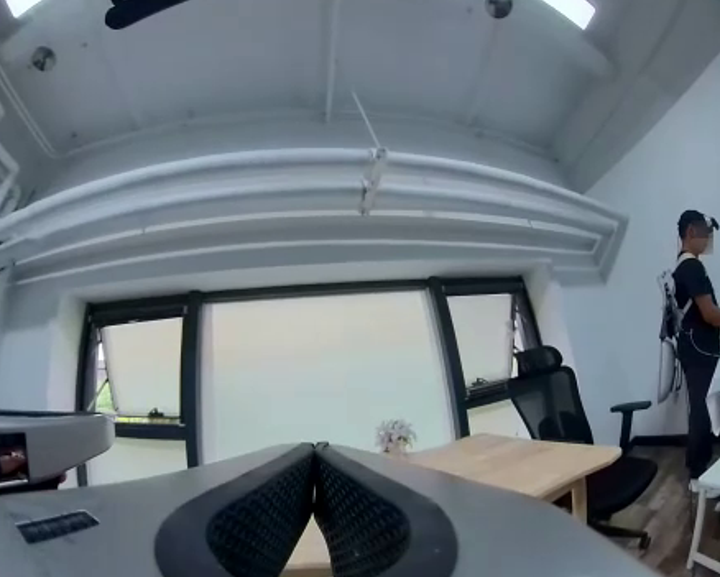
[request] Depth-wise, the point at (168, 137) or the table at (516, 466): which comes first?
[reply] table at (516, 466)
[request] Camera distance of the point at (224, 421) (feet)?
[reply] 3.9
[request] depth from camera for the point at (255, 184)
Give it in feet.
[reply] 3.5
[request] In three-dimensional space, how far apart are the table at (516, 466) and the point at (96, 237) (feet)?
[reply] 7.1
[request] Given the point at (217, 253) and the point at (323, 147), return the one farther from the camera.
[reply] point at (323, 147)
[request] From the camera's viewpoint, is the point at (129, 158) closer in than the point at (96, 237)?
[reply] No.
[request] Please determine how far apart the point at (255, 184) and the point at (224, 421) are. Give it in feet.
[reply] 4.3
